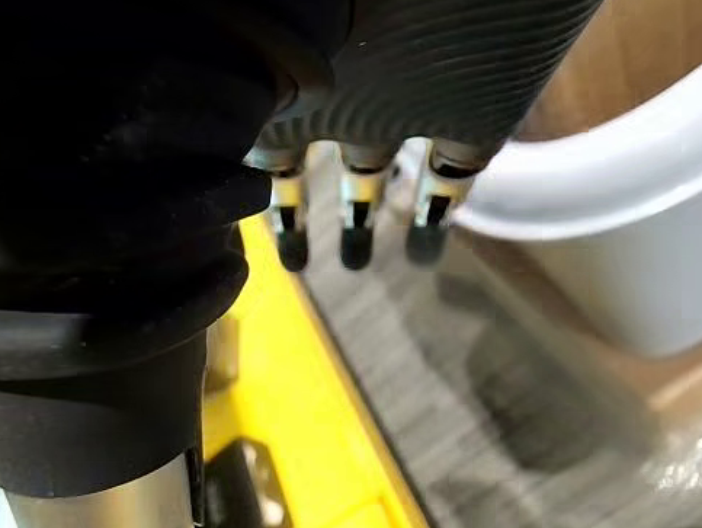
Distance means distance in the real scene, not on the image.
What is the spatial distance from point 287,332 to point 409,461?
0.27 meters

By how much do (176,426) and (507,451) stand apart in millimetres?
613

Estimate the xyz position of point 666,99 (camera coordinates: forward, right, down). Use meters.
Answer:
(0.163, 0.103, -0.053)

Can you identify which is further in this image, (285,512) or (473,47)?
(285,512)

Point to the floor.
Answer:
(542,428)

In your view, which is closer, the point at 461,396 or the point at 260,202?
the point at 260,202

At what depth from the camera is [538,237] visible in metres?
0.18

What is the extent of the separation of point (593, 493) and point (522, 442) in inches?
3.62

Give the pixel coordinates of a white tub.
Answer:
(659, 224)

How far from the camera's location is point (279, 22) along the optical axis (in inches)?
2.15

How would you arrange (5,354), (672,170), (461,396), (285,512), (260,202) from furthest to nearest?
(461,396)
(285,512)
(672,170)
(260,202)
(5,354)

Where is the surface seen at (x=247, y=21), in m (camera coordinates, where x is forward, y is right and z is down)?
(0.053, -0.012, -0.028)

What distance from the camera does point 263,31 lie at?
55 mm

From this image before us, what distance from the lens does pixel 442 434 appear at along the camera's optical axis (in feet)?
2.07

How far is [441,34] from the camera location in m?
0.07

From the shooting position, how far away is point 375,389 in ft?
2.36

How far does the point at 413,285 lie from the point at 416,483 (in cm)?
32.4

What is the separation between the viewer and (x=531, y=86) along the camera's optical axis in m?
0.09

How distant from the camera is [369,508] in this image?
427 mm
